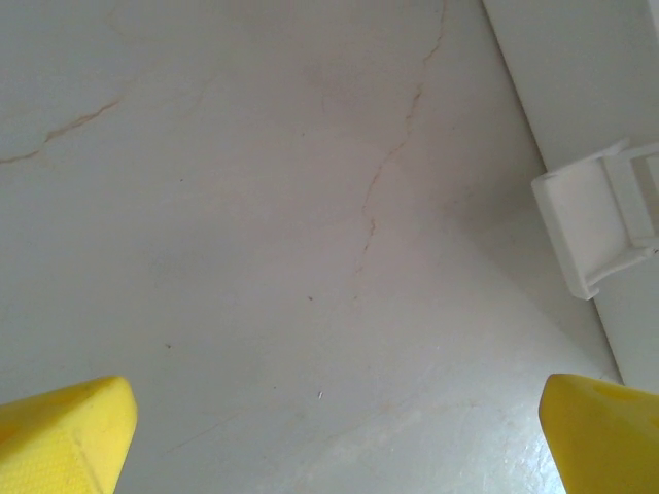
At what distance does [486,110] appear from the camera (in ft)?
0.628

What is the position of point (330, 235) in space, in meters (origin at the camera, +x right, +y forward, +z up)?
(0.000, 0.165, 0.005)

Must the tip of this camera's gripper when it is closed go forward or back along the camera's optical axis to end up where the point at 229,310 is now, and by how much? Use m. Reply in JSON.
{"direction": "forward", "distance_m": 0.059}

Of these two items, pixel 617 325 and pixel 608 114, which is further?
pixel 617 325

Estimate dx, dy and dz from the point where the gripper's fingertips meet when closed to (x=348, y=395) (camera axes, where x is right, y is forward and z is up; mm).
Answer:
(6, 74, -27)

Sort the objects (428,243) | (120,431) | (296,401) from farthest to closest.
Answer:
(428,243)
(296,401)
(120,431)

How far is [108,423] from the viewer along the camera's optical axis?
0.085 metres

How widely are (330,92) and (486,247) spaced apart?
101 mm

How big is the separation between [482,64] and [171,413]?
20.1cm

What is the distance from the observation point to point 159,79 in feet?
0.475

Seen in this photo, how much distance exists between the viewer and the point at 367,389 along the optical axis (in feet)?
0.559

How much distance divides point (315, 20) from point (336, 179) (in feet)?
0.215

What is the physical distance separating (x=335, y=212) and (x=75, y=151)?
0.095 m

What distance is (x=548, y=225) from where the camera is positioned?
5.90 inches

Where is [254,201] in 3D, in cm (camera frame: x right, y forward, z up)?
(-2.9, 15.6, 1.7)

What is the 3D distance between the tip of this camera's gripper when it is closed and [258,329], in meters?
0.069

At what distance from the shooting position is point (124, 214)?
141mm

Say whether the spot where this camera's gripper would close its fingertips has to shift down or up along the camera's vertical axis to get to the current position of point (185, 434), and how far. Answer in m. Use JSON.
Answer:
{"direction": "down", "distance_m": 0.034}

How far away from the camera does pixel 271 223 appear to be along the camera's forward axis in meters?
0.158

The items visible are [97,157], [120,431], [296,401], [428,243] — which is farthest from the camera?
[428,243]

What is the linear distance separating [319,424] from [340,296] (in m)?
0.052

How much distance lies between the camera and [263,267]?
0.513 feet

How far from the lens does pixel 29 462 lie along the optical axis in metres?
0.064

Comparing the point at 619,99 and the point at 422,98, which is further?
the point at 422,98

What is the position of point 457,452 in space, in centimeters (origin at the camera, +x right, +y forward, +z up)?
(5.9, 18.5, -9.5)

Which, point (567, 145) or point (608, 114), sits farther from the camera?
point (567, 145)

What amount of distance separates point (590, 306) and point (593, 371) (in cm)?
3.5
